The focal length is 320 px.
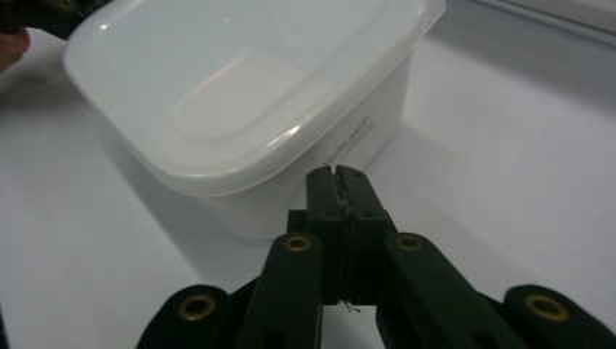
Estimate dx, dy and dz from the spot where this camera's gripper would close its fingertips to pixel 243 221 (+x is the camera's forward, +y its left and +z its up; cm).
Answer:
(-0.6, 3.0, -0.9)

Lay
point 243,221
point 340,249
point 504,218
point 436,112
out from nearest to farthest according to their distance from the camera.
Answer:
1. point 340,249
2. point 243,221
3. point 504,218
4. point 436,112

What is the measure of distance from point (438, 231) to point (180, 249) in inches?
4.49

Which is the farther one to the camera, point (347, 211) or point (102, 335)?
point (102, 335)

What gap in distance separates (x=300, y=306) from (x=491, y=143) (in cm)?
13.2

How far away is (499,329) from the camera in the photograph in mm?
46

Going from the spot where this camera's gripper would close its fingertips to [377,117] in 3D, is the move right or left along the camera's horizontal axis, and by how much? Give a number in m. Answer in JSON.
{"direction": "right", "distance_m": 0.020}

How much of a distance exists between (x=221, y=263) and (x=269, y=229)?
0.04 meters

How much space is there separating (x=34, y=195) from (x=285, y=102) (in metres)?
0.18

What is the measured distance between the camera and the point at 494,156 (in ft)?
0.46

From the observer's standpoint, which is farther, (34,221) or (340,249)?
(34,221)

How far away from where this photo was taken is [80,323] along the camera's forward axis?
0.14 m

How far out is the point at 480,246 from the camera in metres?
0.12

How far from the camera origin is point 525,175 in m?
0.13

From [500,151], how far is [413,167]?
0.04 meters

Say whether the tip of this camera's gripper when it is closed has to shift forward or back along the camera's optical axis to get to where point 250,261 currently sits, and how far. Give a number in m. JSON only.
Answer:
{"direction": "forward", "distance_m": 0.025}

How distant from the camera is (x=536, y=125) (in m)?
0.14

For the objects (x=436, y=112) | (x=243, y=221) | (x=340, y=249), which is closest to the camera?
(x=340, y=249)

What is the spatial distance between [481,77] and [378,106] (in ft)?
0.25

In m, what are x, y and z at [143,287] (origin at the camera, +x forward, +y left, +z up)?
(0.140, 0.074, -0.051)

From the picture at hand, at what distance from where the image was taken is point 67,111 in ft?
0.69

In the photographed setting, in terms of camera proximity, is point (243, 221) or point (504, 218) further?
point (504, 218)

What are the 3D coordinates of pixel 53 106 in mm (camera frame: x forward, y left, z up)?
(215, 175, 46)

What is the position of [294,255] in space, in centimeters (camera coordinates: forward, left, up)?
(6.5, 0.3, -1.7)

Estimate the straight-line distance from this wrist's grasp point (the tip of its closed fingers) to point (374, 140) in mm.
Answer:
41

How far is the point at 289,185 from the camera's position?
0.308ft

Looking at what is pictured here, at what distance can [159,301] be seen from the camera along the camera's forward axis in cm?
13.6
